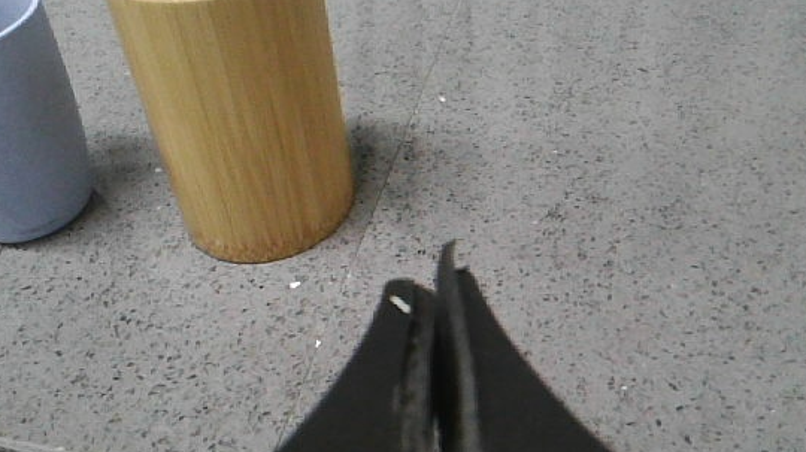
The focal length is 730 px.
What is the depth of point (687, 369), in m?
0.268
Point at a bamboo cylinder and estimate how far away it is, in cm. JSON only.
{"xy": [245, 108], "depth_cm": 27.8}
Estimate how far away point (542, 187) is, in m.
0.352
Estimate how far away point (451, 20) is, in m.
0.491
